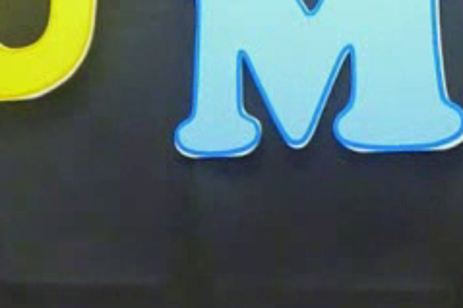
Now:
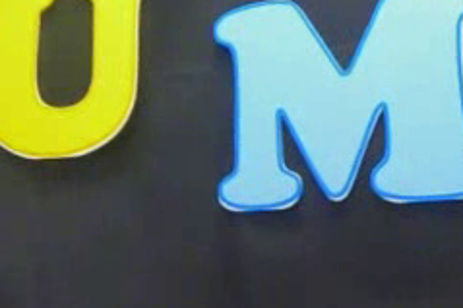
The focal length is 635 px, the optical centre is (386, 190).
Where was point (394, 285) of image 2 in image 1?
[354, 243]
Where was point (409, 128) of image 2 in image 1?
[377, 73]
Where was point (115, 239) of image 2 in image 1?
[64, 187]
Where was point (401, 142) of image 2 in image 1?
[368, 87]
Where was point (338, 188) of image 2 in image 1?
[299, 135]
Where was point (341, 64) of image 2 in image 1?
[308, 4]
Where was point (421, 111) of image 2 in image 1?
[390, 55]
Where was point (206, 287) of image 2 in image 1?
[156, 240]
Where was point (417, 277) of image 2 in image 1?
[379, 235]
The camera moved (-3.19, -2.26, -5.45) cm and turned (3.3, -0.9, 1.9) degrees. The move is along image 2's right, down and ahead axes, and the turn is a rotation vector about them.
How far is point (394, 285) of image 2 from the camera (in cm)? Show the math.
Same point in image 1: (354, 243)
Lens distortion: too large to triangulate
Estimated depth ~ 76.4 cm
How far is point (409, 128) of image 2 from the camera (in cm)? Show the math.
Same point in image 1: (377, 73)
Lens distortion: too large to triangulate
Estimated depth ~ 75.3 cm
